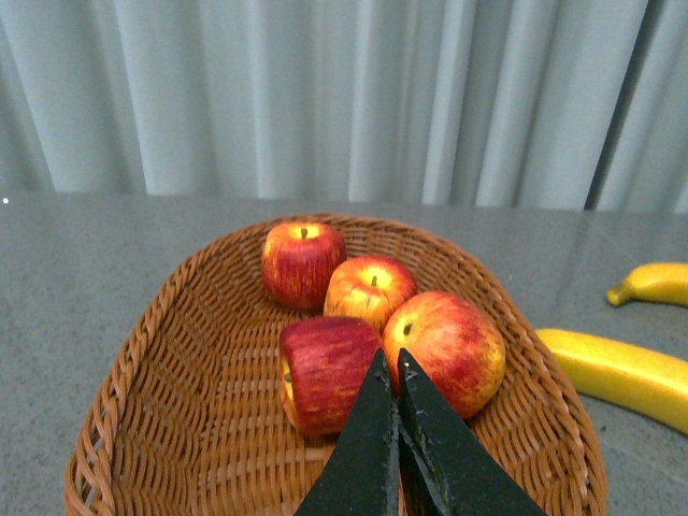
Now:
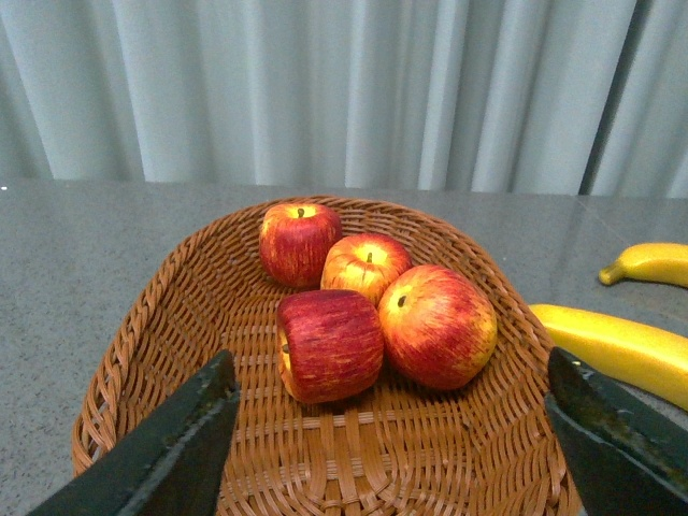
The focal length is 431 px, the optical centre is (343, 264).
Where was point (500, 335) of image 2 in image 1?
[508, 365]
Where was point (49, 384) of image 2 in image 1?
[46, 409]
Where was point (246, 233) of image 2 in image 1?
[248, 252]
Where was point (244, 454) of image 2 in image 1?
[244, 488]
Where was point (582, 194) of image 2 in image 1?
[588, 209]
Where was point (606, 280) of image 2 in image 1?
[615, 300]
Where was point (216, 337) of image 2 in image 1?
[217, 361]
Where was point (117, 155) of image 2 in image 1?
[120, 168]
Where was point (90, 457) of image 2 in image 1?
[83, 501]
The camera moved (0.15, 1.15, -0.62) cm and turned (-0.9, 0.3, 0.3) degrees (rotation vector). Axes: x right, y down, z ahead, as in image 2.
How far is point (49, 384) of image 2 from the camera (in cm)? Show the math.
Match in image 1: (46, 409)
Lens distortion: small
Corrected for the turn = (46, 409) rotated by (0.9, -0.3, -0.3) degrees = (45, 404)
Disparity in y = 404 - 384 = 20 px
Pixels from centre = 404 - 264 = 140 px
Depth = (focal length * move down - pixels from centre * move ahead) / disparity = (431 * 1.15 - 140 * (-0.62)) / 20 = (495.65 - (-86.8)) / 20 = 582.45 / 20 = 29.1 cm
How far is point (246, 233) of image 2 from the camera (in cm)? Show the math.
Match in image 1: (248, 252)
Lens distortion: small
Corrected for the turn = (248, 252) rotated by (0.9, -0.3, -0.3) degrees = (245, 246)
Disparity in y = 246 - 233 = 13 px
Pixels from centre = 246 - 264 = -18 px
Depth = (focal length * move down - pixels from centre * move ahead) / disparity = (431 * 1.15 - (-18) * (-0.62)) / 13 = (495.65 - 11.16) / 13 = 484.49 / 13 = 37.3 cm
